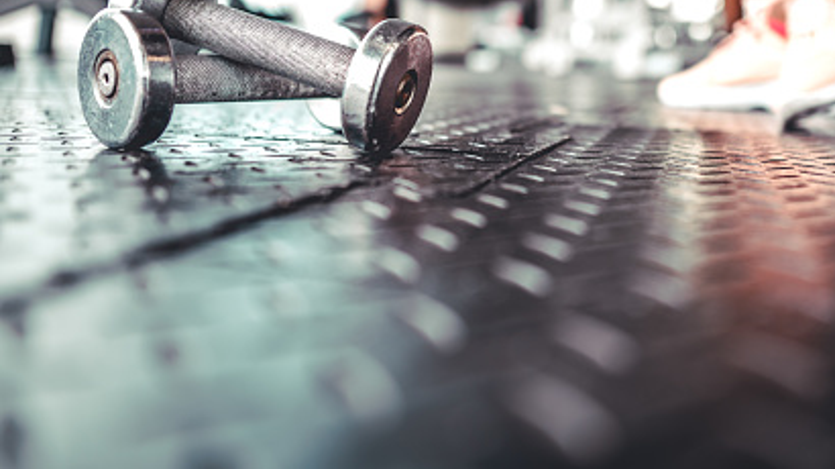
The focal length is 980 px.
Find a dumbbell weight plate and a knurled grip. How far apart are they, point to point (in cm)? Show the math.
Dumbbell weight plate: pixel (127, 78), depth ≈ 57.4 cm
Knurled grip: pixel (259, 41), depth ≈ 62.3 cm
Offset in the image plane ≈ 7.0 cm
Depth offset = 62.3 − 57.4 = 4.9 cm
Total distance = √(offset in the image plane² + depth offset²) = √(7.0² + 4.9²) = 8.5 cm
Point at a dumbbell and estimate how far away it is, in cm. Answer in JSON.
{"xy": [288, 49], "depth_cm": 62.2}
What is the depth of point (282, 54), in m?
0.621
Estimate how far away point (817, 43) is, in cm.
81.4
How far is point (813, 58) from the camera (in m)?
0.813
